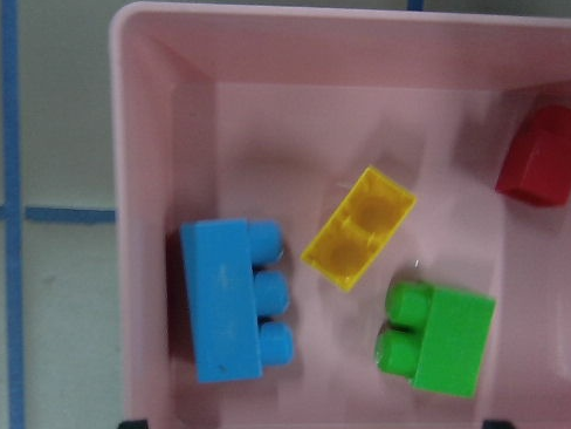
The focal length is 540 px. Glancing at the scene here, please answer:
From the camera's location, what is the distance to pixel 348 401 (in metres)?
0.40

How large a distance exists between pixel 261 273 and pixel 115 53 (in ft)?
0.55

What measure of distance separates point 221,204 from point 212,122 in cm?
5.8

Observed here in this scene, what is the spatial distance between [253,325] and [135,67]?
171mm

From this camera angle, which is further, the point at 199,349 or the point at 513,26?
the point at 199,349

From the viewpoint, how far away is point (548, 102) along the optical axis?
0.39 m

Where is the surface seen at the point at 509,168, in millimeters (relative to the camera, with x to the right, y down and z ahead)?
(155, -32, 380)

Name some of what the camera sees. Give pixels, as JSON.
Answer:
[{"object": "box", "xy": [151, 127]}]

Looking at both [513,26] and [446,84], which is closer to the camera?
[513,26]

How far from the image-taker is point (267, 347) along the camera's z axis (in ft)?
1.17

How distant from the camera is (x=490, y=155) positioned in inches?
15.49

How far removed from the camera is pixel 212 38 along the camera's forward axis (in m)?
0.30

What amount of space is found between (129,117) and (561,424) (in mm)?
369

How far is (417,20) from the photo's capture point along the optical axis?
0.27 m

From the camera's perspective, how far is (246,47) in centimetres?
31.5

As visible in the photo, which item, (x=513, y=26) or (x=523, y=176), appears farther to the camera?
(x=523, y=176)

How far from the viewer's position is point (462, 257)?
395 millimetres

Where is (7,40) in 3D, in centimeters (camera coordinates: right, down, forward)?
(-21.5, -13.4, 42.1)
